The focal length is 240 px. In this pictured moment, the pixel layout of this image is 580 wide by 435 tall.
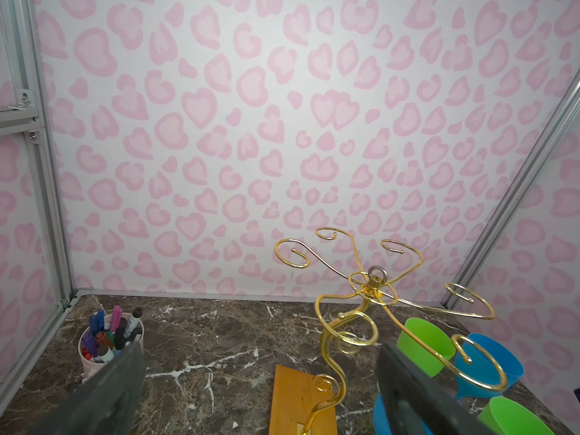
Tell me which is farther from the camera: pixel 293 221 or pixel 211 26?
pixel 293 221

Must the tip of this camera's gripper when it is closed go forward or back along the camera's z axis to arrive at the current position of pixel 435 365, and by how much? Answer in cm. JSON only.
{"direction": "forward", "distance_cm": 38.2}

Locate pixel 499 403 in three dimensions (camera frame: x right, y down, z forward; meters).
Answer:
(0.315, 0.266, 0.417)

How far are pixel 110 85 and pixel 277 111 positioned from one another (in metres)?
0.340

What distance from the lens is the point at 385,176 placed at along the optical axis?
68.8 cm

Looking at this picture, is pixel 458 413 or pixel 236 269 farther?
pixel 236 269

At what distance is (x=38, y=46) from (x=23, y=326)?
19.98 inches

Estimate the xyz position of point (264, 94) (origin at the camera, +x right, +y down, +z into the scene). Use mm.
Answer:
(-60, -251, 525)

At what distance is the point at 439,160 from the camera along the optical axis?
2.331ft

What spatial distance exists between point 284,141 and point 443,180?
47.0 centimetres

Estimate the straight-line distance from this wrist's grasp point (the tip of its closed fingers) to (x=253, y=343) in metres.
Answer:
0.528

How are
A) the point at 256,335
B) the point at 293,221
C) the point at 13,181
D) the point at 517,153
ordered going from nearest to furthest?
1. the point at 13,181
2. the point at 256,335
3. the point at 293,221
4. the point at 517,153

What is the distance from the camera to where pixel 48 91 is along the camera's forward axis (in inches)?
15.87

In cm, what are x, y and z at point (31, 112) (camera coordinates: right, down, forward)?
(-45.5, -17.3, 37.1)

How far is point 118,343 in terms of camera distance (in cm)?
36.8

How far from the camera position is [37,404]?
347 mm

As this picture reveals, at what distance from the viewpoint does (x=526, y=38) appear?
2.079 ft

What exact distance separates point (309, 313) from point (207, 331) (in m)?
0.289

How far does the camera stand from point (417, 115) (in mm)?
644

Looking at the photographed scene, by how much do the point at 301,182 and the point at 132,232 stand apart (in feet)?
1.432

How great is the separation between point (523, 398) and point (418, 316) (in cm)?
25.2

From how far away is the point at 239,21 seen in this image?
46.2cm

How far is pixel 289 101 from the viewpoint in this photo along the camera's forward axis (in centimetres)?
54.7

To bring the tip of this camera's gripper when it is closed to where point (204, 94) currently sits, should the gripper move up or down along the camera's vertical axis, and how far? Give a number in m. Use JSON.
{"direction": "up", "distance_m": 0.291}

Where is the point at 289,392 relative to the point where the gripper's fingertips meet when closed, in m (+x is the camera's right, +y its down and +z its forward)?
(0.009, 0.266, 0.379)

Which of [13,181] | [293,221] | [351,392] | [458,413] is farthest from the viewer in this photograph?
[293,221]

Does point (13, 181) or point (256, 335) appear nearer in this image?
point (13, 181)
